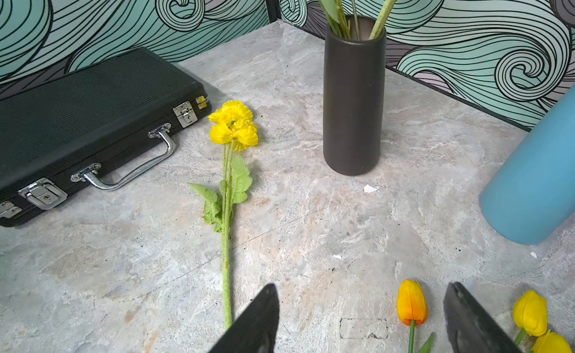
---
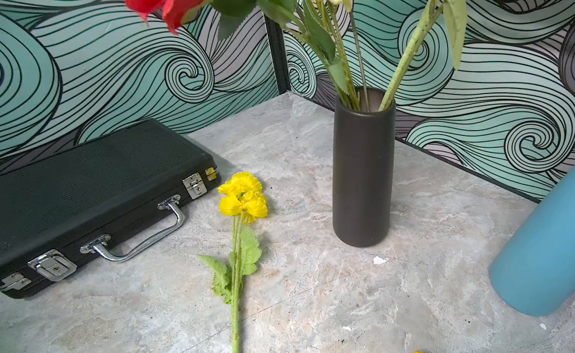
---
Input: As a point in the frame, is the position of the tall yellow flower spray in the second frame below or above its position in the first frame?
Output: below
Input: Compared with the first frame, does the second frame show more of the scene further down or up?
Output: up
